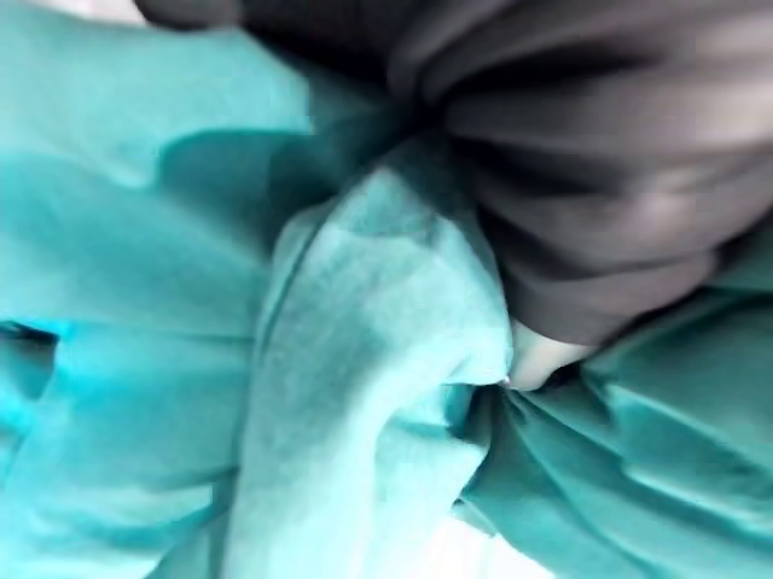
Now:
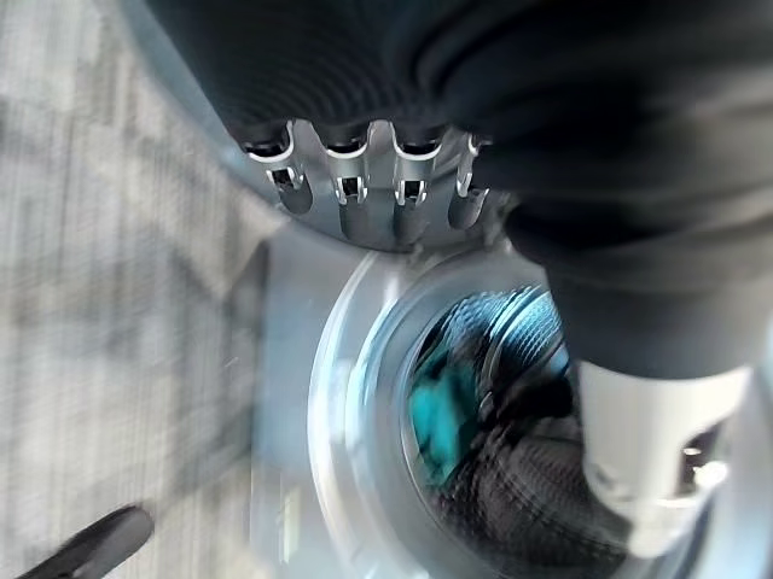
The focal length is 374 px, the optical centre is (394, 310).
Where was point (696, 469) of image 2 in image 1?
moved
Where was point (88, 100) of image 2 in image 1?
out of view
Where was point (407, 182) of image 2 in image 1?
moved
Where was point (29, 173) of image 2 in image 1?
out of view
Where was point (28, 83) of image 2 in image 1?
out of view
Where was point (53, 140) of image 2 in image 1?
out of view
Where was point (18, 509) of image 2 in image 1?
out of view
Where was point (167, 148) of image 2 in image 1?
out of view
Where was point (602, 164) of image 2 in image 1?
on the gripper
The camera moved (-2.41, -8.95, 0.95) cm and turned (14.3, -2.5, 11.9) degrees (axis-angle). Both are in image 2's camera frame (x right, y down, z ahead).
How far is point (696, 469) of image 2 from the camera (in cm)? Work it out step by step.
In image 1: it moved, so can't triangulate
Depth by eye ≈ 7.1 cm
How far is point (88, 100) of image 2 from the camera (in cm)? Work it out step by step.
In image 1: out of view, so can't triangulate
Depth by eye ≈ 46.3 cm
